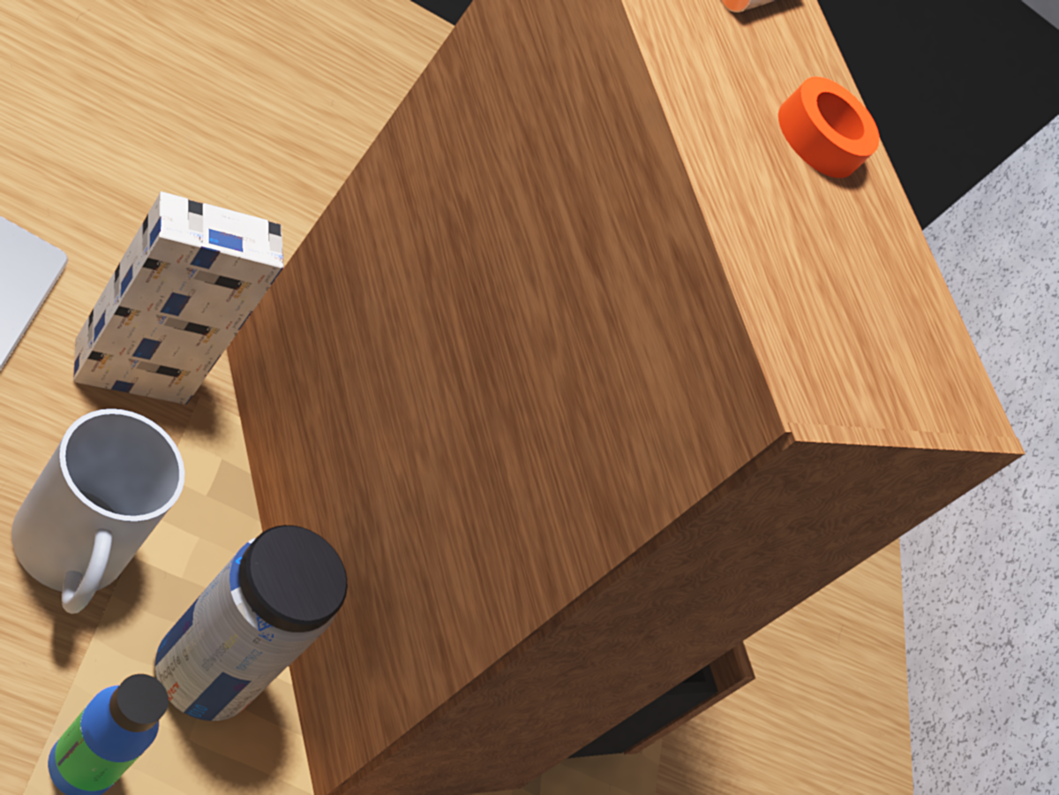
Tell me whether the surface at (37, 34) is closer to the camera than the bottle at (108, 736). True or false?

false

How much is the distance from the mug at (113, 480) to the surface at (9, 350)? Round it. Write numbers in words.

twelve centimetres

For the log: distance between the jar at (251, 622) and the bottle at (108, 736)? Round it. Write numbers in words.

ten centimetres

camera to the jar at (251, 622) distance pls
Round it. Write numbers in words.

eighty-nine centimetres

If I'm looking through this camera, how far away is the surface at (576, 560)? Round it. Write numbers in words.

seventy-nine centimetres

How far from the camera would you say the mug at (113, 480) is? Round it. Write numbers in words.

one hundred one centimetres

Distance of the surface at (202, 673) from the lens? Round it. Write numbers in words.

ninety-five centimetres

